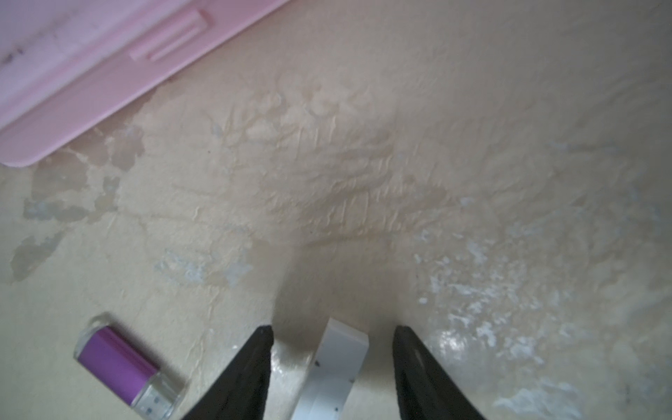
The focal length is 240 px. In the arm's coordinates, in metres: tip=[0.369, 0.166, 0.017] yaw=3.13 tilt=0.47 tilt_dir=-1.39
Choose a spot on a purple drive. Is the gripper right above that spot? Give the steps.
Purple drive: pixel (120, 366)
Where the gripper would land: (333, 342)
Gap right in the picture ≈ -0.093 m
Gap up in the picture ≈ -0.015 m
Picture right, in the arm's axes = (cos(yaw), sin(yaw)) = (cos(3.13), sin(3.13)) = (-1.000, 0.012)
Picture up, in the arm's axes = (-sin(yaw), cos(yaw)) = (-0.012, -1.000)
Move = gap right × picture right + gap up × picture up = -0.093 × (-1.000, 0.012) + (-0.015) × (-0.012, -1.000) = (0.093, 0.014) m
Target = tip + move = (0.369, 0.166) + (0.093, 0.014) = (0.462, 0.180) m
Distance to move = √(0.093² + 0.014²) = 0.094 m
Lined up (within 0.02 m)? 0.094 ≥ 0.02, so no
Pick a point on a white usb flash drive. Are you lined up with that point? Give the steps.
White usb flash drive: pixel (338, 363)
Where the gripper would land: (333, 342)
Gap right in the picture ≈ 0.002 m
Gap up in the picture ≈ -0.007 m
Picture right, in the arm's axes = (cos(yaw), sin(yaw)) = (cos(3.13), sin(3.13)) = (-1.000, 0.012)
Picture up, in the arm's axes = (-sin(yaw), cos(yaw)) = (-0.012, -1.000)
Move = gap right × picture right + gap up × picture up = 0.002 × (-1.000, 0.012) + (-0.007) × (-0.012, -1.000) = (-0.002, 0.007) m
Target = tip + move = (0.369, 0.166) + (-0.002, 0.007) = (0.367, 0.173) m
Distance to move = √((-0.002)² + 0.007²) = 0.007 m
Lined up (within 0.02 m)? 0.007 < 0.02, so yes
